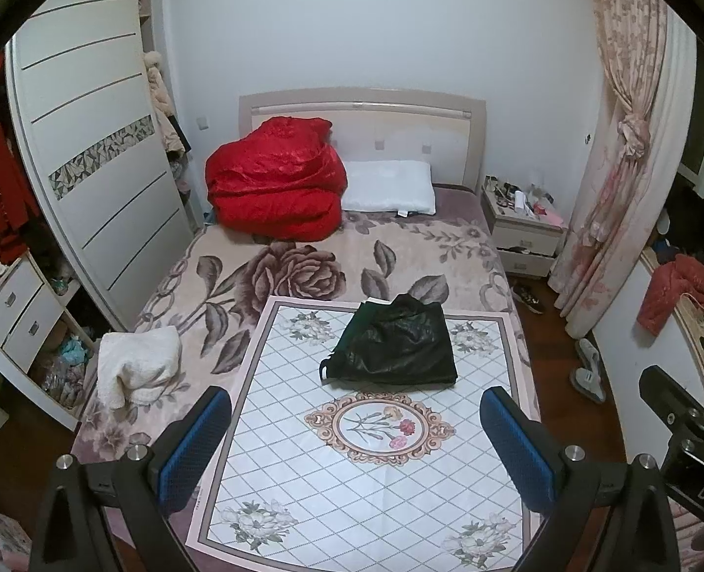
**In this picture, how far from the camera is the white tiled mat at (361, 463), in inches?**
24.4 inches

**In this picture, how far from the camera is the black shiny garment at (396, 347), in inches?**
29.3 inches

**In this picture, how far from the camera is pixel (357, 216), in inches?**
54.0 inches

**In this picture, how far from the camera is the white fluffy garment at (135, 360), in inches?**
27.3 inches

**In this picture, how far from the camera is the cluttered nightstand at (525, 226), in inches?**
55.9 inches

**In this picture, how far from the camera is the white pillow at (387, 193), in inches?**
55.8 inches

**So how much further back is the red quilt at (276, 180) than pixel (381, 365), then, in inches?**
16.3 inches

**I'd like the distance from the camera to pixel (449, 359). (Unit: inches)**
29.1 inches

